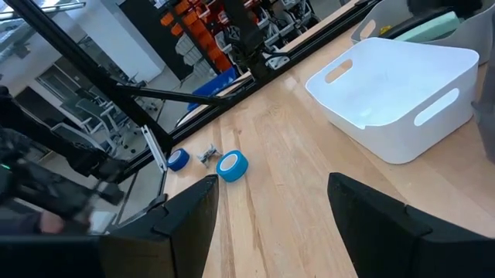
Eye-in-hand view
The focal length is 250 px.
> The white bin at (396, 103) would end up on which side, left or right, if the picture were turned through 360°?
right
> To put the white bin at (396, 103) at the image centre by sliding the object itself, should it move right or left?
left
